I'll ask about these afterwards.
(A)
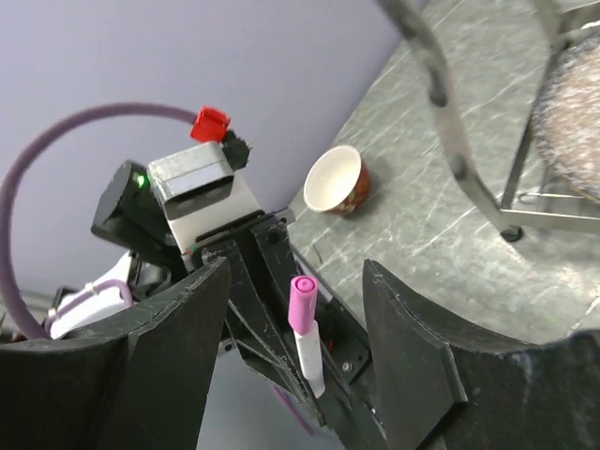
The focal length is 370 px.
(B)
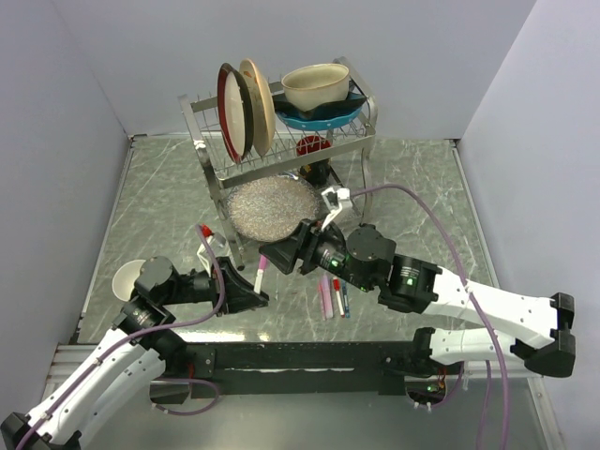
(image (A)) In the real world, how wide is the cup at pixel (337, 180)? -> around 11.5 centimeters
